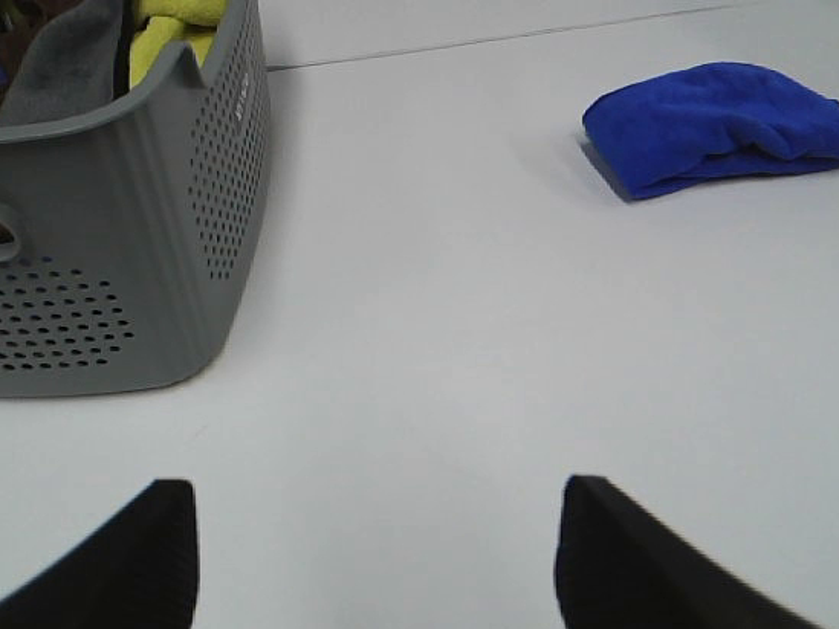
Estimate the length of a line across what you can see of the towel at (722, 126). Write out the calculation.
True size ~ 8.6 cm
Endpoints: (713, 65), (730, 176)
Apparent size = sqrt((730 - 713)**2 + (176 - 65)**2) = 112 px
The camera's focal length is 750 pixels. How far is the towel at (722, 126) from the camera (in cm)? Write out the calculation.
Depth = focal length * true size / apparent size = 750 * 8.6 / 112 = 57.6 cm
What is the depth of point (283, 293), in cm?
50.8
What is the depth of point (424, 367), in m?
0.461
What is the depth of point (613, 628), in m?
0.099
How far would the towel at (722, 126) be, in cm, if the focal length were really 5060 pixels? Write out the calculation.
Depth = focal length * true size / apparent size = 5060 * 8.6 / 112 = 388.5 cm
